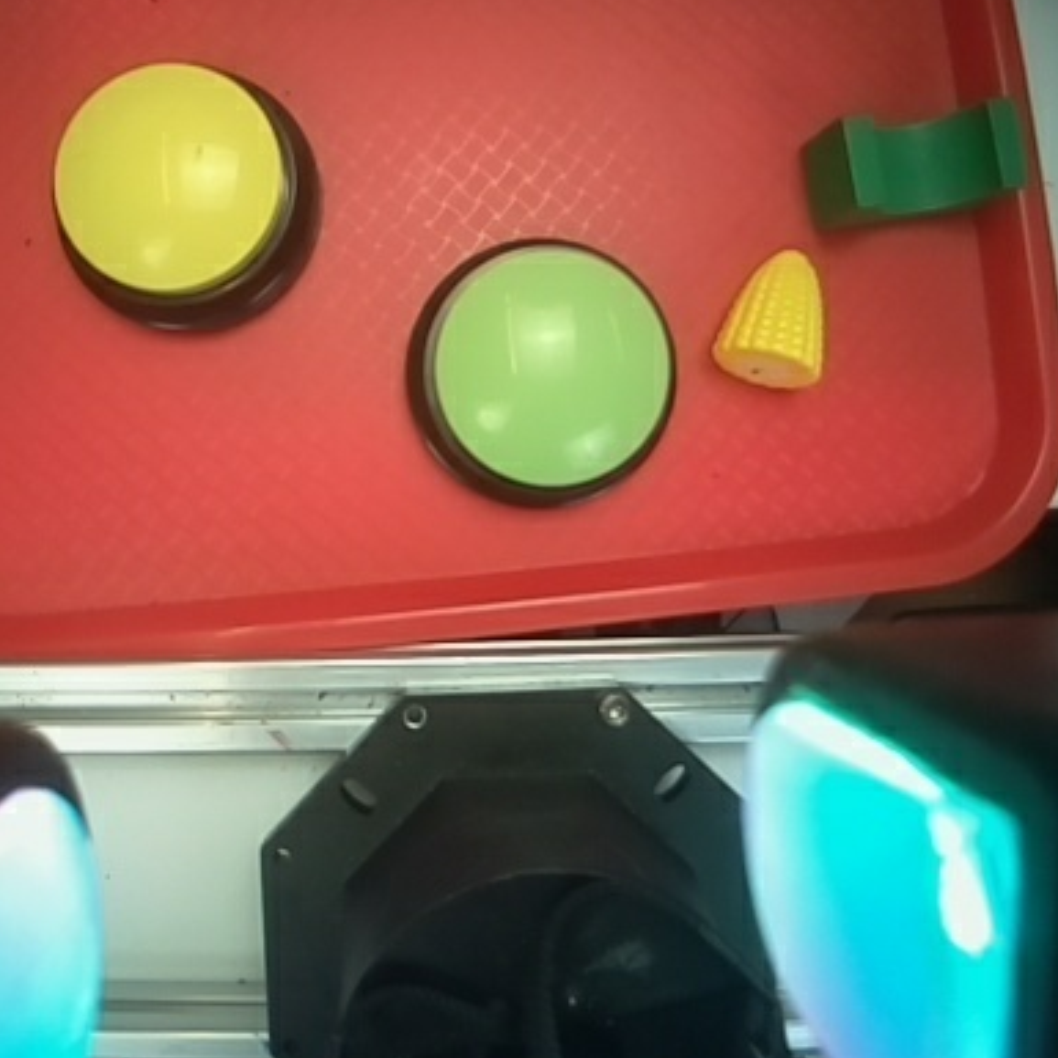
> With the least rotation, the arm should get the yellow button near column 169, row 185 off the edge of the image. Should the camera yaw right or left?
right
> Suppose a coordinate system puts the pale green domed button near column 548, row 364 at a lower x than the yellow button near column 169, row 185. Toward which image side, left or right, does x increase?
left
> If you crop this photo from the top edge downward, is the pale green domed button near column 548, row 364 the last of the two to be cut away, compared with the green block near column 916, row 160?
yes
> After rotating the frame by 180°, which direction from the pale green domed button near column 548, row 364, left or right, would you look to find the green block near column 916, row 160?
left
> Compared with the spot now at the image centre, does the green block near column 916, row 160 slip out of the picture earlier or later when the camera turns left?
earlier
